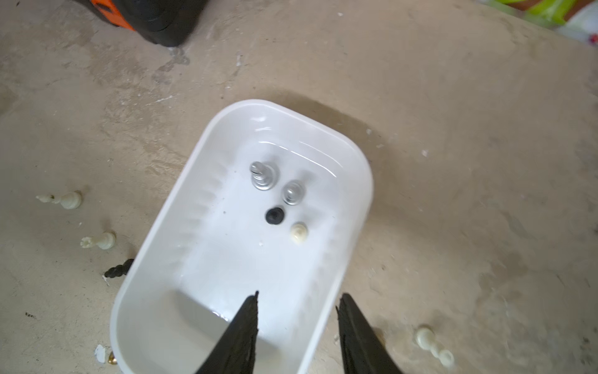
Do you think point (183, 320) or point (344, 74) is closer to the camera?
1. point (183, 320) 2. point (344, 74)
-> 1.
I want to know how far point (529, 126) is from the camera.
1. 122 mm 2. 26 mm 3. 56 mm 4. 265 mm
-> 4.
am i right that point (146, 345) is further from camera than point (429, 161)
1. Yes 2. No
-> 2.
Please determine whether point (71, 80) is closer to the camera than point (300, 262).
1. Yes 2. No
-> 2.
